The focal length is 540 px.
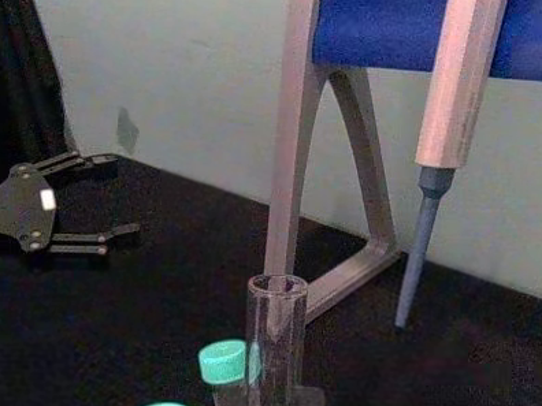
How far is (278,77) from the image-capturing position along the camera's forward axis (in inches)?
22.46

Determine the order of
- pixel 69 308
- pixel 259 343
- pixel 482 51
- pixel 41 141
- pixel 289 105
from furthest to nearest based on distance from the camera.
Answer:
1. pixel 41 141
2. pixel 69 308
3. pixel 289 105
4. pixel 482 51
5. pixel 259 343

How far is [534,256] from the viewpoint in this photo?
43.6 centimetres

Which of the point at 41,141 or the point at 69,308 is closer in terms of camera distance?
the point at 69,308

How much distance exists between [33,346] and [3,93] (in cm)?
64.4

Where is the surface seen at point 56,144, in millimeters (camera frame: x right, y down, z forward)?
(-397, -109, 986)

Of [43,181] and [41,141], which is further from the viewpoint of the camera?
[41,141]

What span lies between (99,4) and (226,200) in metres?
0.34

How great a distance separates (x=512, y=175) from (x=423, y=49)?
170 millimetres

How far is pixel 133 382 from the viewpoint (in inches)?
15.04

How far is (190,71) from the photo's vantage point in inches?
26.41

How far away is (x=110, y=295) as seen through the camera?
49.2cm

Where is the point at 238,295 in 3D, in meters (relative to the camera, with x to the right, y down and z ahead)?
(-0.029, 0.083, 0.476)

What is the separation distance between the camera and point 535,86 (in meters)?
0.39

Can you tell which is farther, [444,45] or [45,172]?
[45,172]

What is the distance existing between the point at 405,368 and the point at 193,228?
30.4 centimetres

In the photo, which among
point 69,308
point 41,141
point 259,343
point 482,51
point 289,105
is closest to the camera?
point 259,343

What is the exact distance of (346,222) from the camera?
57.4 centimetres

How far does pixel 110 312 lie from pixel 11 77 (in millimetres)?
617

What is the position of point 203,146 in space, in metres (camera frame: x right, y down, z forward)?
(-0.090, -0.073, 0.712)

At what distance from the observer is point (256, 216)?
0.62 meters

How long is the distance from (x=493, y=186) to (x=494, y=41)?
196 millimetres

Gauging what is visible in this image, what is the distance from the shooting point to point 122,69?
0.78 m
